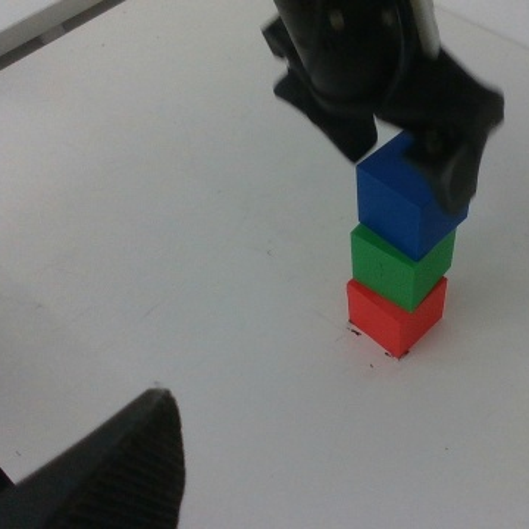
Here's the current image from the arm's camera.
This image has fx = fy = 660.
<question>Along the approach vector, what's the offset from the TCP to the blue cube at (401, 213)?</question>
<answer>25.9 cm</answer>
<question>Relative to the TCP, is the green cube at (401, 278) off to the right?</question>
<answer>Yes</answer>
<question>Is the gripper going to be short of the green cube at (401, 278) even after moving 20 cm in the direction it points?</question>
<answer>Yes</answer>
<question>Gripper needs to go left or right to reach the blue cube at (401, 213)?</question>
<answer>Right</answer>
